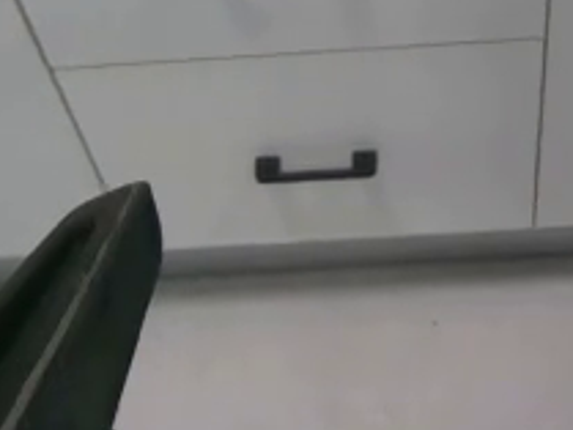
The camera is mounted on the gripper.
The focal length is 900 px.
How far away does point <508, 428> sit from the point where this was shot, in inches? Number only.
32

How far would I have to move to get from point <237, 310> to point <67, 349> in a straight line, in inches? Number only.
33

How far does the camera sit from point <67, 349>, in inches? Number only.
4

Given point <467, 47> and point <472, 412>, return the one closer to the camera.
point <467, 47>

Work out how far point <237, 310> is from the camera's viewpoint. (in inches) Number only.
37

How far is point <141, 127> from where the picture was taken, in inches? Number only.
30

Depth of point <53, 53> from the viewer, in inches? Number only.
28

